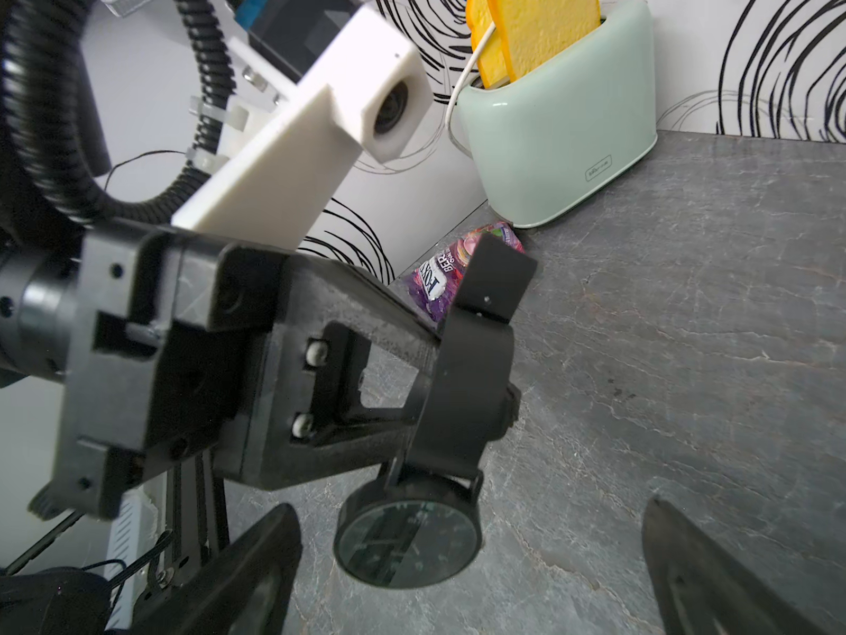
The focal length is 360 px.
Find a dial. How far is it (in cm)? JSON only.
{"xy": [407, 541], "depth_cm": 9.6}
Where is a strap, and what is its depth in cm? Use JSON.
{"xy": [468, 379], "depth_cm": 9.5}
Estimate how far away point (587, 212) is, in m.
0.454
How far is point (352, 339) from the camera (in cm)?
12.5
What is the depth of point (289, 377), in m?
0.103
